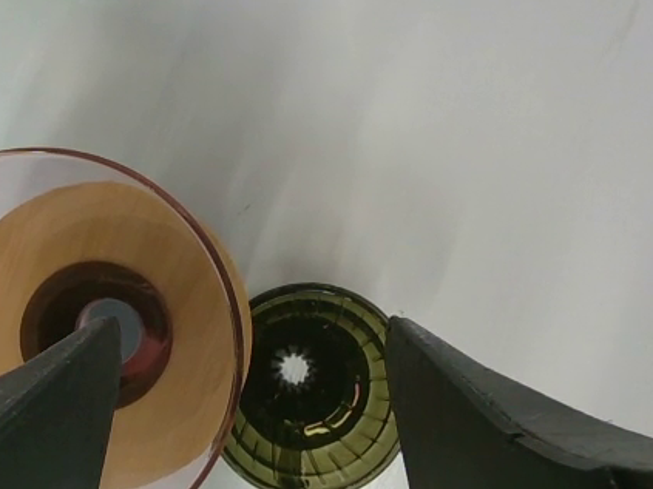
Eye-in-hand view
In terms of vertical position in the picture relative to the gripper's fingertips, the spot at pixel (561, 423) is further down.
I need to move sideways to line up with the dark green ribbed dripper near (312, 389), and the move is 3 cm to the right.
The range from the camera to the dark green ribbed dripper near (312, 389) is 35 cm.
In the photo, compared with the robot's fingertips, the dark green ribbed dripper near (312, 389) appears lower.
